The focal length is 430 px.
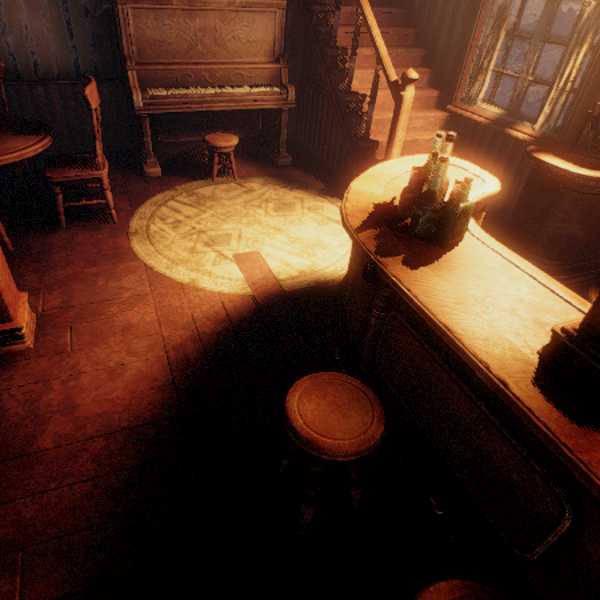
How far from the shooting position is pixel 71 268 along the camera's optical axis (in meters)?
3.43

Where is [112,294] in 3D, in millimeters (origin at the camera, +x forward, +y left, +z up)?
(3217, 1461, 45)

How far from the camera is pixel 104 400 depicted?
2.43 meters

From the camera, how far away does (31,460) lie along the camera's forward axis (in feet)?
6.85

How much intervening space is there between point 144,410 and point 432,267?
5.73 ft

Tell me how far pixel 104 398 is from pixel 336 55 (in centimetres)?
467

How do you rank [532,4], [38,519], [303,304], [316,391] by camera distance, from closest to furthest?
[316,391], [38,519], [303,304], [532,4]

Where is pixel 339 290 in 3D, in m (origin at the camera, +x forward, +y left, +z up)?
(3.26, -0.29, 0.07)

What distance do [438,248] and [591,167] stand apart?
6.75 ft

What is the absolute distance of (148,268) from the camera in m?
3.53

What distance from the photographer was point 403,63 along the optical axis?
554 centimetres

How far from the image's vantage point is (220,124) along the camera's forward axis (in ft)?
18.1

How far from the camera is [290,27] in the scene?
5668 millimetres

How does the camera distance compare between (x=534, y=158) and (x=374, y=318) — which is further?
(x=534, y=158)

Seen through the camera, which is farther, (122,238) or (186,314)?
(122,238)

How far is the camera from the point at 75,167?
12.4 ft

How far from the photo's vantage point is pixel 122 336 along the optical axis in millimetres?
2859

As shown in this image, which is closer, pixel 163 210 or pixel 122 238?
pixel 122 238

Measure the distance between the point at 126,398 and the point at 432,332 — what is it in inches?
69.2

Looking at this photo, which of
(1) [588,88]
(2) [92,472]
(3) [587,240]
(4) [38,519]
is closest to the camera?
(4) [38,519]

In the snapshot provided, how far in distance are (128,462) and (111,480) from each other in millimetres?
120

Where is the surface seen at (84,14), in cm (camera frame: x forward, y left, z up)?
(475, 246, 325)

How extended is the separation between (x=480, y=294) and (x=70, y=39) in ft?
17.8
